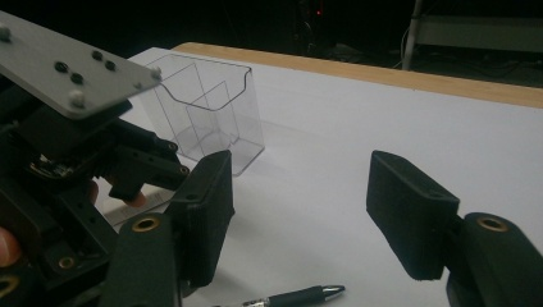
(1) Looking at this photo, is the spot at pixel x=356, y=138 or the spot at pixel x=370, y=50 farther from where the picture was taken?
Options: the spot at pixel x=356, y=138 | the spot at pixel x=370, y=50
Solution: the spot at pixel x=370, y=50
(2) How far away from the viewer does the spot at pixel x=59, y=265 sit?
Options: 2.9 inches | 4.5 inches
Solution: 4.5 inches
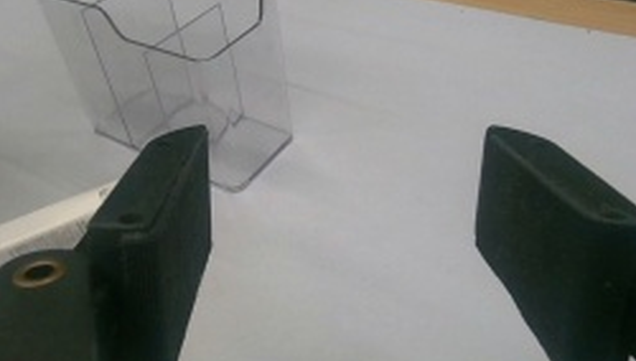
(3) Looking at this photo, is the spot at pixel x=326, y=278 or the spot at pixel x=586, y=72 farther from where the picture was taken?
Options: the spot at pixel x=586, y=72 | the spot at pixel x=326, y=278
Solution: the spot at pixel x=586, y=72
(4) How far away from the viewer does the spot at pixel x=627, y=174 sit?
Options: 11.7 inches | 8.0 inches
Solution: 11.7 inches
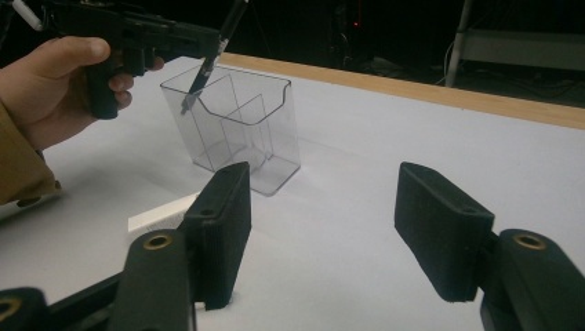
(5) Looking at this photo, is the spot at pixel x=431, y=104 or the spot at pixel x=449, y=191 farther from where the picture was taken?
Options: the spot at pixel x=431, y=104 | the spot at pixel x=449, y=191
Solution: the spot at pixel x=431, y=104
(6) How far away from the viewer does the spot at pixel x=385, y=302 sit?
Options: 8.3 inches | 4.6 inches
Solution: 8.3 inches
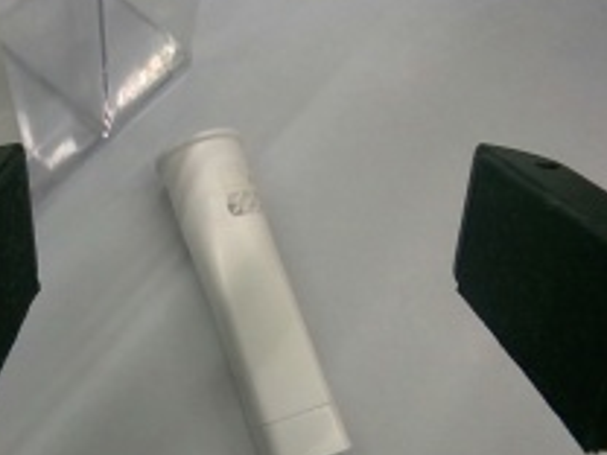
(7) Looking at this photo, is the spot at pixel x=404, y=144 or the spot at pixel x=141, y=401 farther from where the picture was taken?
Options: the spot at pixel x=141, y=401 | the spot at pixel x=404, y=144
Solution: the spot at pixel x=404, y=144
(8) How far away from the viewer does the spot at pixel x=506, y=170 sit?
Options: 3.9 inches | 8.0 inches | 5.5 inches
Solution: 3.9 inches
